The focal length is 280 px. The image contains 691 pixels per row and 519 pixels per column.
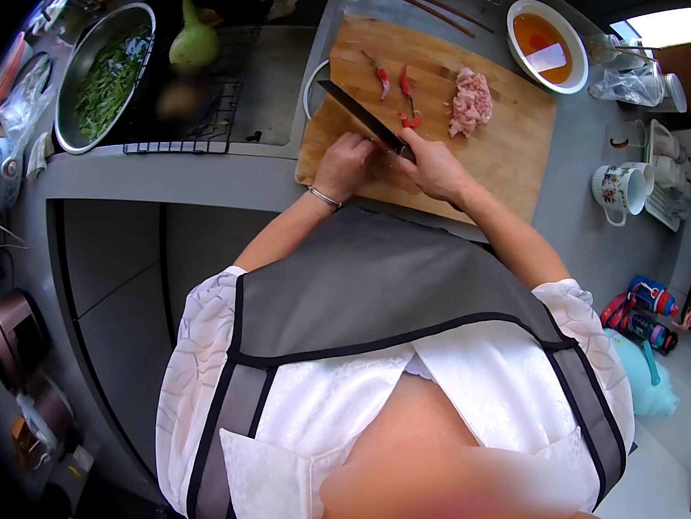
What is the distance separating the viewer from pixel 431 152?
0.327 metres

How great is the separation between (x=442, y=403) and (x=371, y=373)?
5.3cm

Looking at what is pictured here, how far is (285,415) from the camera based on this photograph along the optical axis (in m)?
0.144

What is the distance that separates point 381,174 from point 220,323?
0.330 meters

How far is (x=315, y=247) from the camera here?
248 mm

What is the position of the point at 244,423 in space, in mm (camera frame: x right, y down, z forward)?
(-67, 100, 147)

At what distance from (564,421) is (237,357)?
0.225 m

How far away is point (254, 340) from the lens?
0.617ft

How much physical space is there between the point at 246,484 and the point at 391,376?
0.360 ft

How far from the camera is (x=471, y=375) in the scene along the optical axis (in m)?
0.161

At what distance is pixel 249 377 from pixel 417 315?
0.388 feet

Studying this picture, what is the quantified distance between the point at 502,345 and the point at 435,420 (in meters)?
0.073

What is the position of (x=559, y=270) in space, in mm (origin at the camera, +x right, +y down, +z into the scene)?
(256, 12, 269)

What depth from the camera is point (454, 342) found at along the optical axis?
0.179m

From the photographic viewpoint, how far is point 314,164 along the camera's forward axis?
427 mm

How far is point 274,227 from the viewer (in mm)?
361

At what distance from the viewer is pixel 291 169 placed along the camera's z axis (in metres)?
0.433

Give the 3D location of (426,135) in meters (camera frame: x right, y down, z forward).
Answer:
(0.127, -0.204, 0.419)
